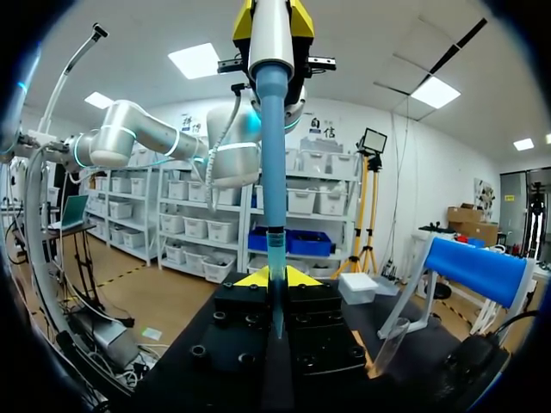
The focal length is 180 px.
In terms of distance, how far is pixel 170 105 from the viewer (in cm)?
252.4

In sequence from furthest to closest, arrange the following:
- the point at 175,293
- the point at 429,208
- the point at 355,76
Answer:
1. the point at 429,208
2. the point at 355,76
3. the point at 175,293

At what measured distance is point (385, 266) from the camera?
2.212 m

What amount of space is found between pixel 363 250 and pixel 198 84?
3.150 metres

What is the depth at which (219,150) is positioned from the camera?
0.336 meters

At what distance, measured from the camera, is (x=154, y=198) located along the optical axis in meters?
2.167

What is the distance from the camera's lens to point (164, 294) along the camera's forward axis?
1.419 meters

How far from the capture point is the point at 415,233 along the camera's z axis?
6.349ft

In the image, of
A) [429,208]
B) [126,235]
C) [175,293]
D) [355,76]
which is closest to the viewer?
[175,293]

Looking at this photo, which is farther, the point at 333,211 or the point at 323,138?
the point at 323,138

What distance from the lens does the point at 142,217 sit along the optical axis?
247.3 centimetres

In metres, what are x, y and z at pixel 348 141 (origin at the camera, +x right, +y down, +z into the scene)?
(0.963, -0.831, 2.319)

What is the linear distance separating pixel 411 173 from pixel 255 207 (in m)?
2.377

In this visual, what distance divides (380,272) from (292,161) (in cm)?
204.4

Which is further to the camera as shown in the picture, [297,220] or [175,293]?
[297,220]

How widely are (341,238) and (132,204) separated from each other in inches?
136.63

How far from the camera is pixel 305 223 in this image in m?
2.353

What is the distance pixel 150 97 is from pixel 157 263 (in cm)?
277.9

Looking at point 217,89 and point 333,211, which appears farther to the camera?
point 217,89

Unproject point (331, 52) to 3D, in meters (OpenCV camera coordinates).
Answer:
(0.544, -1.557, 1.380)

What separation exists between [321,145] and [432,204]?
2.142 meters

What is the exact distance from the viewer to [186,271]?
1.918 m

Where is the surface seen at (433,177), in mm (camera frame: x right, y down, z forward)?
(2608, -394, 2233)
